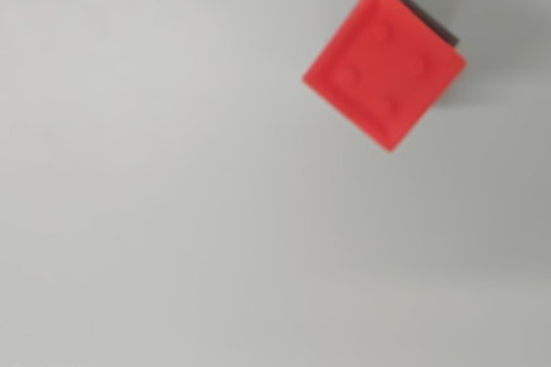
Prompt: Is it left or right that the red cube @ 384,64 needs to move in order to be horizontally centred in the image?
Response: left

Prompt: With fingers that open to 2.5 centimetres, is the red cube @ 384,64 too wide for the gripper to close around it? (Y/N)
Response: Y.

